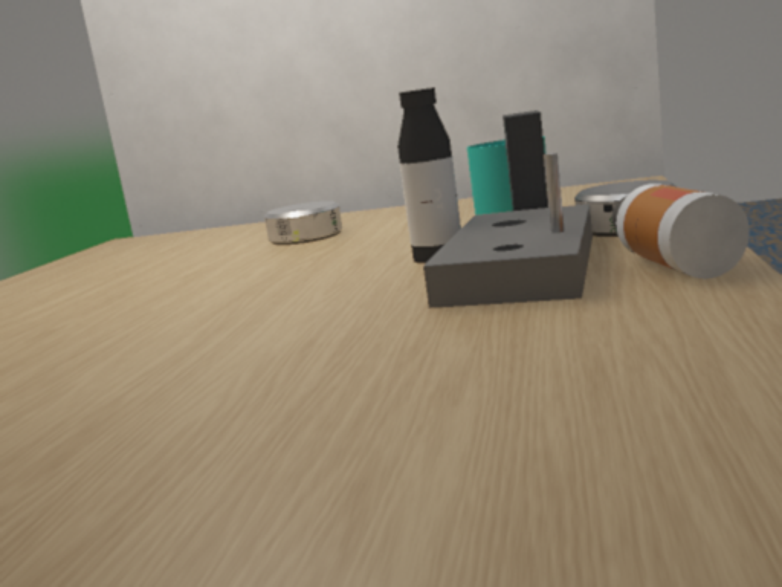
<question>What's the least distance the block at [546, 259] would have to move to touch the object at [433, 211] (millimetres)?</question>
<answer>7</answer>
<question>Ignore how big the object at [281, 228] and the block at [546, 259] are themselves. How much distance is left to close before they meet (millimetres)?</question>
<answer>221</answer>
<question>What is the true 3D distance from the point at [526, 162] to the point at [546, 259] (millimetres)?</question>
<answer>208</answer>
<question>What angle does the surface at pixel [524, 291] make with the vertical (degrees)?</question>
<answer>0</answer>
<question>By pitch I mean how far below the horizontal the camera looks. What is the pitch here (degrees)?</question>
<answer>14</answer>
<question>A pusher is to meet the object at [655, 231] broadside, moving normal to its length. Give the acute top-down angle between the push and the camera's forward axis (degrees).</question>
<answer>82</answer>
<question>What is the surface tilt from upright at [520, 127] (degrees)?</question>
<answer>0</answer>
